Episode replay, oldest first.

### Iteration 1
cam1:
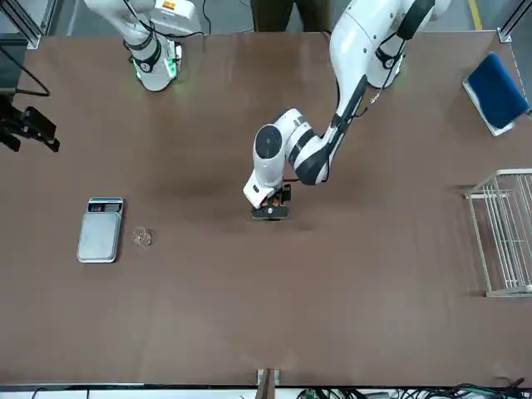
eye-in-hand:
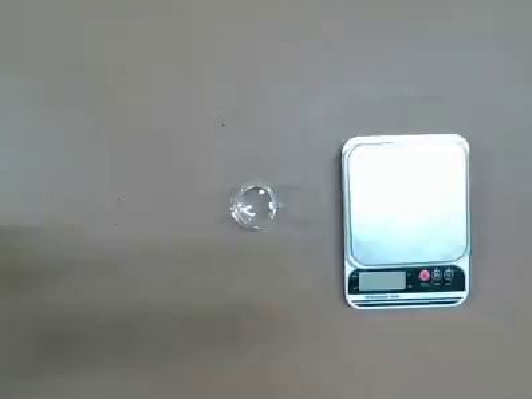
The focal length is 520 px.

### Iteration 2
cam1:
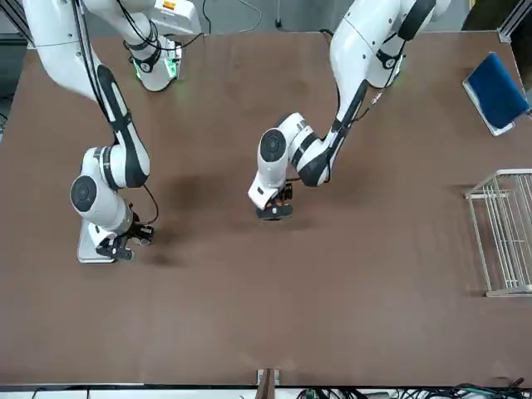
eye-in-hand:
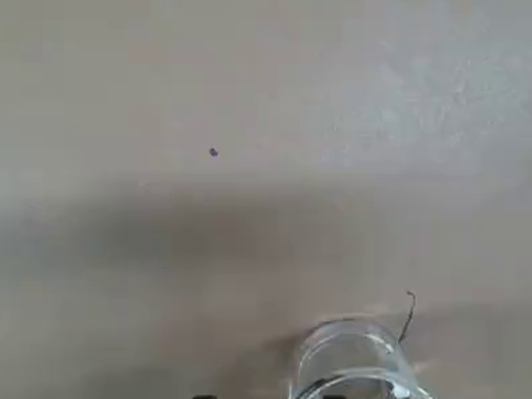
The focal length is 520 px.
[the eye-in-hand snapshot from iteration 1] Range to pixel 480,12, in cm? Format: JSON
{"answer_cm": 60.2}

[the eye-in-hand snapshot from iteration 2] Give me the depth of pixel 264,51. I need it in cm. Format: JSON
{"answer_cm": 19.5}

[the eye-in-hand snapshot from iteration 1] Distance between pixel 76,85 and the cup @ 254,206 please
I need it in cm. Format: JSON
{"answer_cm": 25.2}

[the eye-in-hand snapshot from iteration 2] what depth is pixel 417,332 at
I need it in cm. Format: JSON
{"answer_cm": 19.5}

